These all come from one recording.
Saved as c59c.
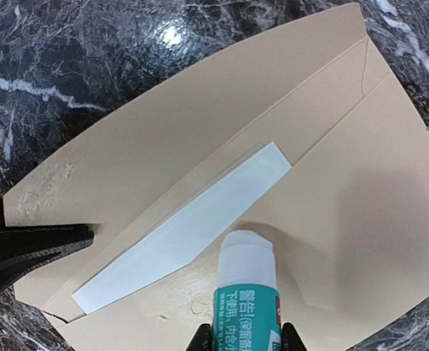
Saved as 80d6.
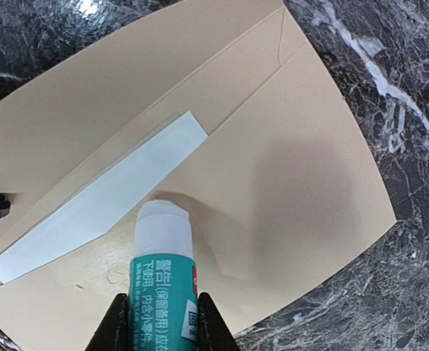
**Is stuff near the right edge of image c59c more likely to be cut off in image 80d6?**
No.

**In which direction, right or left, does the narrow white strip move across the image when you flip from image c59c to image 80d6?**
Left.

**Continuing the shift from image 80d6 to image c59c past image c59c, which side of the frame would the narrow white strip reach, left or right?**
Right.

